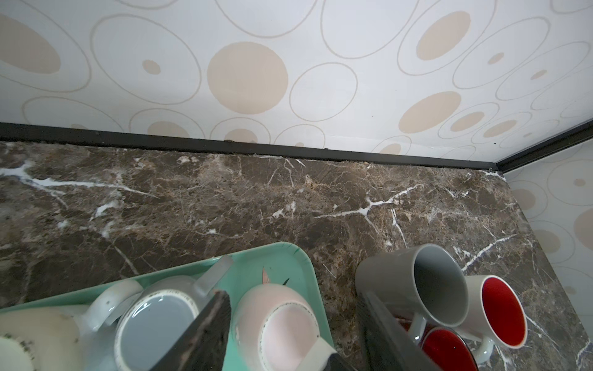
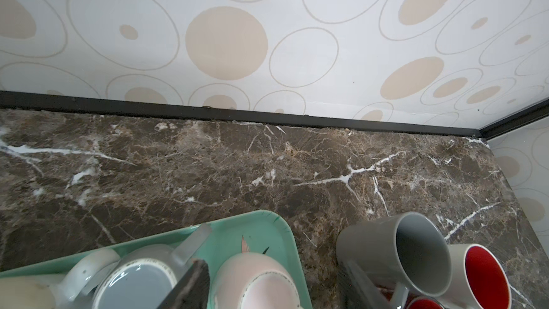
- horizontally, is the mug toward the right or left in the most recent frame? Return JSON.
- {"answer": "right"}
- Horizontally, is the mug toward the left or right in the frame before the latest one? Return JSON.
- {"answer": "right"}
